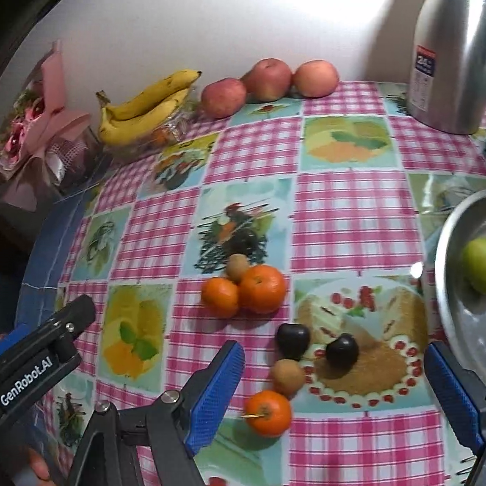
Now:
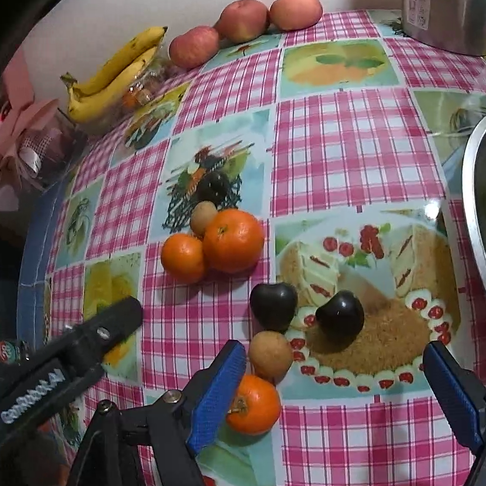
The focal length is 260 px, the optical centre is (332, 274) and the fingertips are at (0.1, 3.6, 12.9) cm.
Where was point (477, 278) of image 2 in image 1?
[441, 328]
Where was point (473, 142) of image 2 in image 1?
[449, 223]
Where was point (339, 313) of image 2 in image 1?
[341, 349]
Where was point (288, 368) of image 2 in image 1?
[300, 388]
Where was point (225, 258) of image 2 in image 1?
[258, 303]
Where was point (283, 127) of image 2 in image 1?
[302, 198]
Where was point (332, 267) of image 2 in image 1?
[337, 316]
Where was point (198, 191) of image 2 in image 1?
[231, 243]
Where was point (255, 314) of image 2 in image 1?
[279, 346]
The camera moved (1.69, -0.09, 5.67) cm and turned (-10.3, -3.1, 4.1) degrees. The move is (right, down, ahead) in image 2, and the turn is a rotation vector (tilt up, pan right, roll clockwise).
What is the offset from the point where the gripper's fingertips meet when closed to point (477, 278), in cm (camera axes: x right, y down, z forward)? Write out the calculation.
Same point in image 1: (441, 328)
Lens distortion: too large to triangulate
Depth by eye ≈ 14.7 cm
Right of the camera ≈ 9.2 cm
Down from the camera ≈ 0.3 cm
From the fingertips = (right, down, depth) - fingertips = (9.2, 0.3, 14.7) - (0.1, 3.6, 12.9) = (9.1, -3.3, 1.8) cm
Between the fingers? no
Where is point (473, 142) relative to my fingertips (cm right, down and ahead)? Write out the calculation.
Same point in image 1: (449, 223)
Lens distortion: too large to triangulate
Depth by eye ≈ 13.3 cm
Right of the camera ≈ 9.0 cm
Down from the camera ≈ -8.5 cm
From the fingertips = (right, down, depth) - fingertips = (9.0, -8.5, 13.3) - (0.1, 3.6, 12.9) = (8.9, -12.1, 0.4) cm
Between the fingers? no
